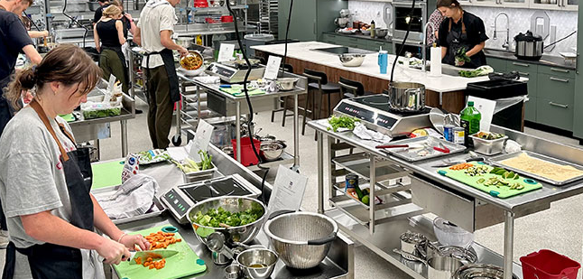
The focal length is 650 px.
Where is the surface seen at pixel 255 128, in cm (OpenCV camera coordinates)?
(-40, -12, 736)

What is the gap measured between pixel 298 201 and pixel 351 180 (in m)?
1.91

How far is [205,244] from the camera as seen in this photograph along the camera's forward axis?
2.24 metres

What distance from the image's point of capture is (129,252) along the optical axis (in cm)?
203

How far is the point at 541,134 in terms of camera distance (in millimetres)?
6982

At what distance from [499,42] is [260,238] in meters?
6.69

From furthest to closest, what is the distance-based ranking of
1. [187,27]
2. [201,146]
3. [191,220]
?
[187,27] > [201,146] > [191,220]

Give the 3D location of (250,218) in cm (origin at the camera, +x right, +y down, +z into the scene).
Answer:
(-15, 28, 233)

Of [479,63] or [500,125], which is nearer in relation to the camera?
[500,125]

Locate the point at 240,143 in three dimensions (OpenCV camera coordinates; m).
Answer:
(-0.43, 0.03, 5.54)

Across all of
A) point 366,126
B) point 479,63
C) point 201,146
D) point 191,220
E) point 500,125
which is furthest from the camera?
point 479,63

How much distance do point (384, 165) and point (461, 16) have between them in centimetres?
299

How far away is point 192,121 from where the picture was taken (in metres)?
6.60

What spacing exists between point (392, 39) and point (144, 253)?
7488 millimetres

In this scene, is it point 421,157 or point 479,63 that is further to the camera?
point 479,63

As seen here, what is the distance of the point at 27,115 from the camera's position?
6.11 ft

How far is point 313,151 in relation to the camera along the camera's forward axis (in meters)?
6.57

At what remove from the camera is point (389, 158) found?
3.38m

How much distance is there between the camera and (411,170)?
10.7 feet

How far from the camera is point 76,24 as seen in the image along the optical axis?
1032cm

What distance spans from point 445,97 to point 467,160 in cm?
267

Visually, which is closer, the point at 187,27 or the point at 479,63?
the point at 479,63

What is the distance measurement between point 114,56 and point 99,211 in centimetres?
621
